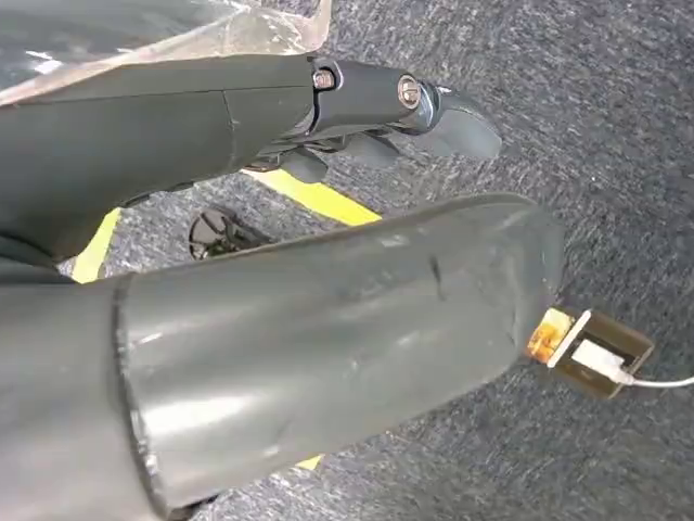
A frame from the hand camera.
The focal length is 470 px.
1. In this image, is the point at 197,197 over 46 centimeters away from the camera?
yes
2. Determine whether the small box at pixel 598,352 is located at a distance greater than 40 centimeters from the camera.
yes
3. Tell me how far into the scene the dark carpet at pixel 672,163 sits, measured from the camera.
It's about 56.5 centimeters away.
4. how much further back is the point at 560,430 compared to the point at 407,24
Around 11.3 centimeters deeper.
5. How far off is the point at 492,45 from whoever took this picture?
Roughly 57.8 centimeters.
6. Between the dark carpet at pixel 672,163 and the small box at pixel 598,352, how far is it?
Roughly 28.0 centimeters.
